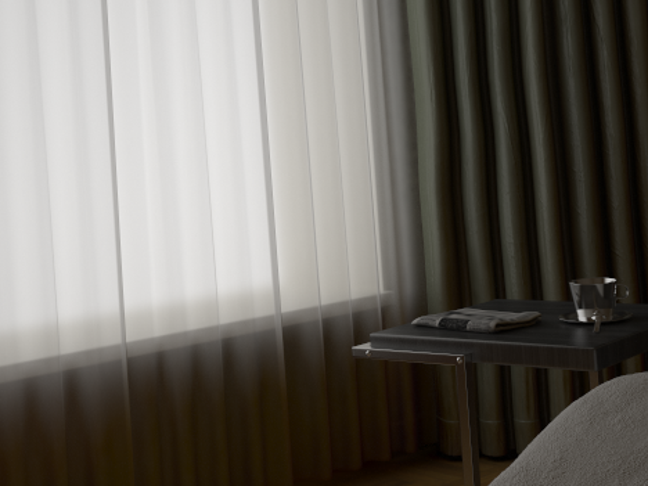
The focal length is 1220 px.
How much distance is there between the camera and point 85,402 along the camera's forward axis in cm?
282

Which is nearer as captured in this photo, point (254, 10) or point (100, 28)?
point (100, 28)

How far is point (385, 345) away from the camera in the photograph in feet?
8.36

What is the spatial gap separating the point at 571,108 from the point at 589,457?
174cm

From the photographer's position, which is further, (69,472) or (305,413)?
(305,413)

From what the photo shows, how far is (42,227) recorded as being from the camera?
2706mm

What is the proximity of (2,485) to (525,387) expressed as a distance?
4.75 feet

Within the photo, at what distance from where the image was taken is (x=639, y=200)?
11.2 ft

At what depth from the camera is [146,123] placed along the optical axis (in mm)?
2935

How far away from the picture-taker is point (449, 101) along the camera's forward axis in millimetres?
3468

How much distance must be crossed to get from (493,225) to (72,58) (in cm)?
134

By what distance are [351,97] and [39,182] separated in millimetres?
993

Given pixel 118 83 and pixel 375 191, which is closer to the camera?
pixel 118 83

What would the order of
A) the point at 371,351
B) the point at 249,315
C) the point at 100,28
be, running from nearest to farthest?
the point at 371,351 → the point at 100,28 → the point at 249,315

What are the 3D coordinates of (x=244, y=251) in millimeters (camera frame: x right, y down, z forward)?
(-199, 19, 3075)

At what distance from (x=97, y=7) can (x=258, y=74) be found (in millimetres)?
485

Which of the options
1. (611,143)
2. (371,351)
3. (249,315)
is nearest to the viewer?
(371,351)

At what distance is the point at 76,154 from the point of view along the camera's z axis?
276 centimetres

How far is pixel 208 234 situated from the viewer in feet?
9.86

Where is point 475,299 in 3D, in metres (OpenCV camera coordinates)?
(0.43, 0.16, 3.49)

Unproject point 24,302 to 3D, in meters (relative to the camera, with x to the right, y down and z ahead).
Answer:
(-0.66, 0.13, 2.73)

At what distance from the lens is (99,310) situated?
2.81 meters

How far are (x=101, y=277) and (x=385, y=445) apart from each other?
1.01 meters
